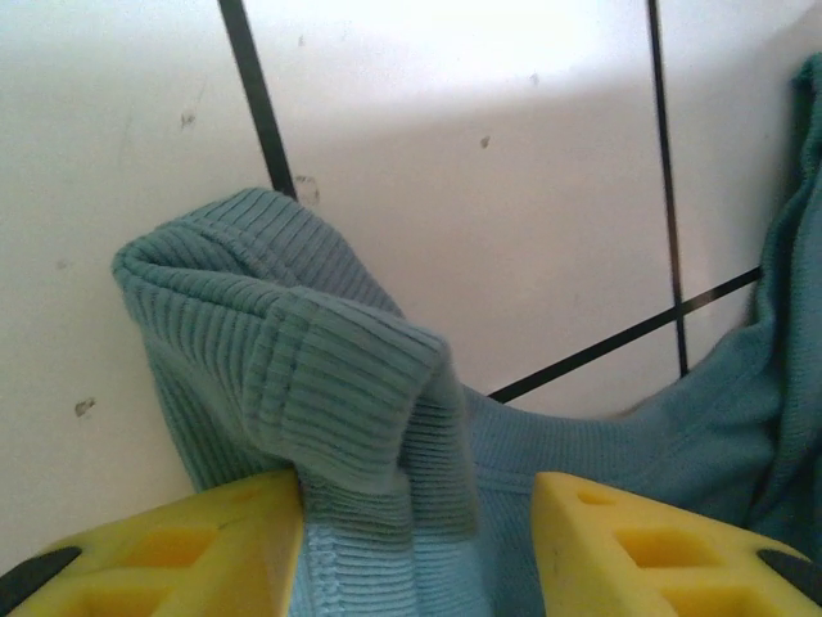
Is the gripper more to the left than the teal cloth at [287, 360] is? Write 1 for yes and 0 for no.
0

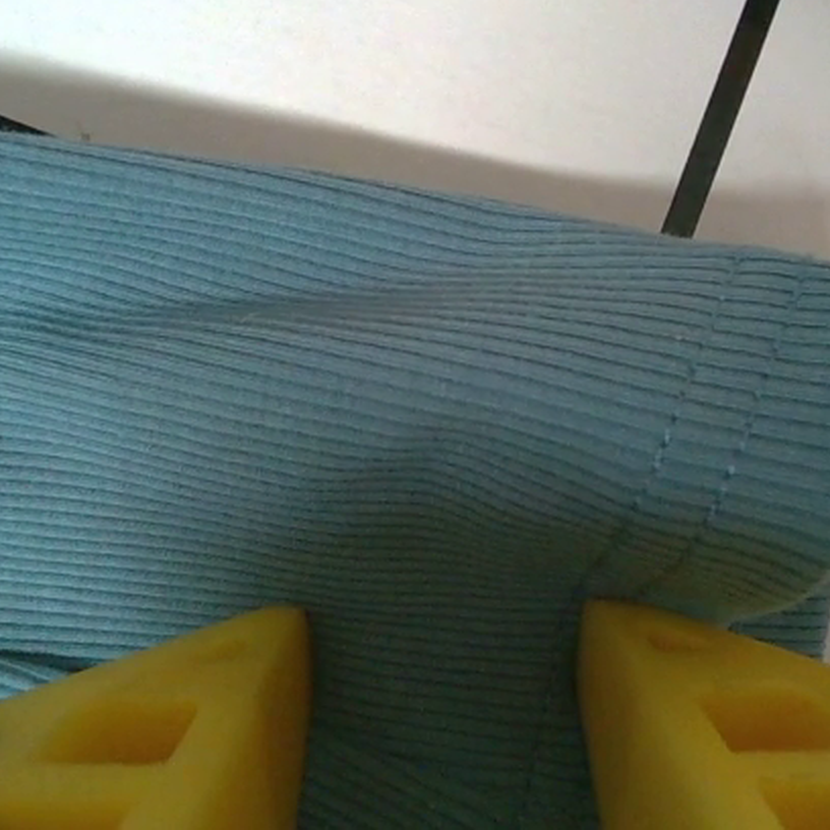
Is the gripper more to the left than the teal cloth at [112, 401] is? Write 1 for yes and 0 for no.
0

